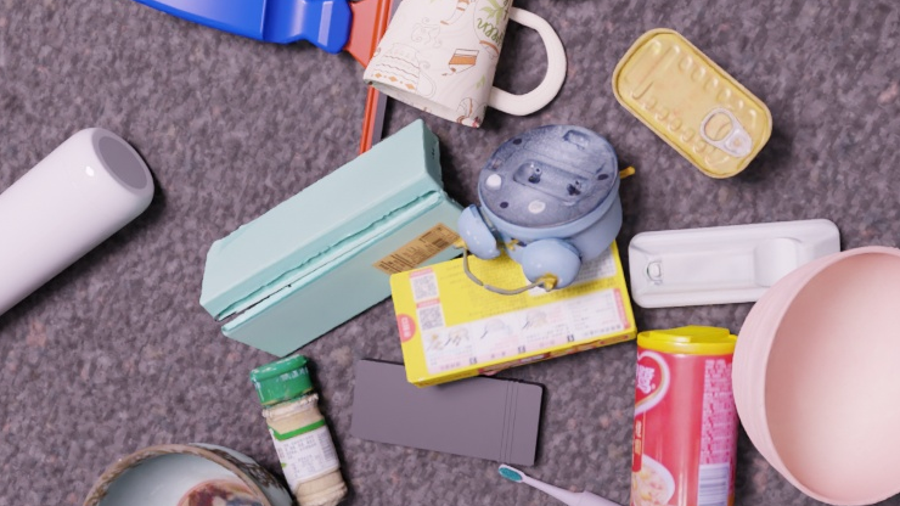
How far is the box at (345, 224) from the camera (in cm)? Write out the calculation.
Edge pixels: (202, 307), (440, 162)
True span across the line of sight ≈ 19.0 cm
Apparent span = √((440 - 202)² + (307 - 162)²) = 279 px
Focal length ≈ 1120 px
Distance = focal length · true span / apparent span = 1120 · 19.0 / 279 = 76.3 cm
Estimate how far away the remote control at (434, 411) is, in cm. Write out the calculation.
Edge pixels: (352, 401), (539, 429)
True span across the line of sight ≈ 13.2 cm
Apparent span = √((539 - 352)² + (429 - 401)²) = 189 px
Distance = focal length · true span / apparent span = 1120 · 13.2 / 189 = 78.2 cm
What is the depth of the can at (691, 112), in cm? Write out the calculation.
Edge pixels: (626, 50), (755, 157)
True span across the line of sight ≈ 10.4 cm
Apparent span = √((755 - 626)² + (157 - 50)²) = 168 px
Distance = focal length · true span / apparent span = 1120 · 10.4 / 168 = 69.3 cm
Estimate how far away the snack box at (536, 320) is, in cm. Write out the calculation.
Edge pixels: (398, 332), (626, 281)
True span across the line of sight ≈ 15.3 cm
Apparent span = √((626 - 398)² + (332 - 281)²) = 234 px
Distance = focal length · true span / apparent span = 1120 · 15.3 / 234 = 73.2 cm
